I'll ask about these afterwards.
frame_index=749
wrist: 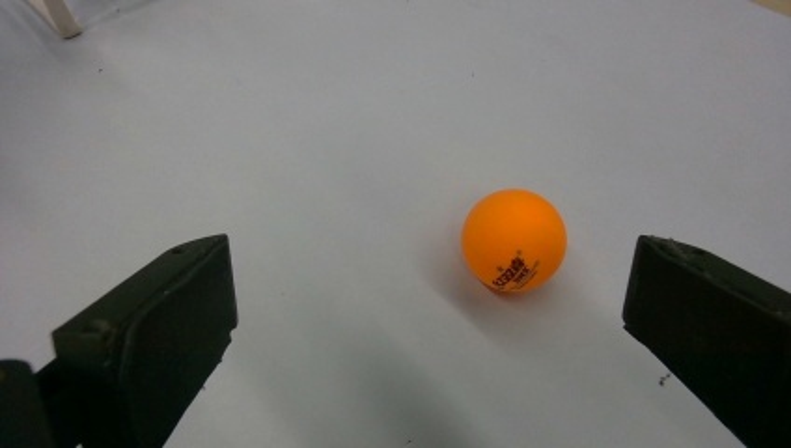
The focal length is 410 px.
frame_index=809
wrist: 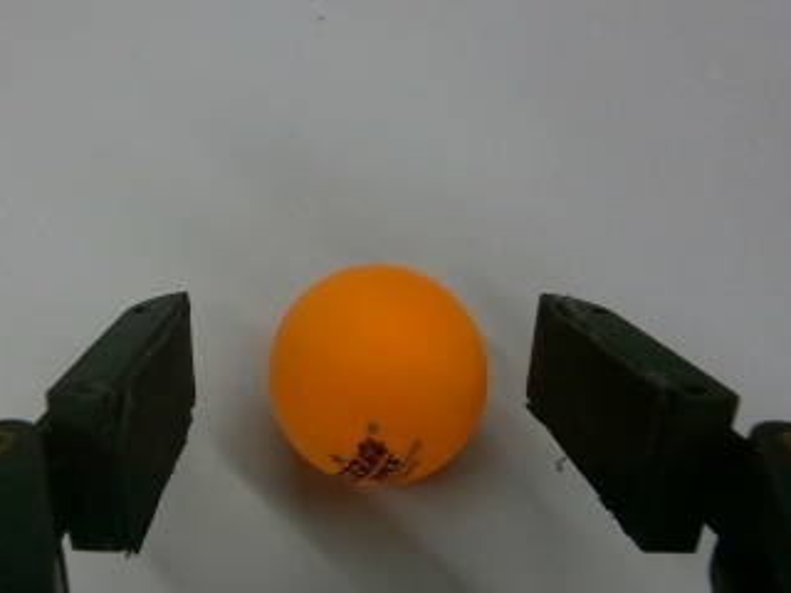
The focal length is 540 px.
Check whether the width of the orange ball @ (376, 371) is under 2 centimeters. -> No
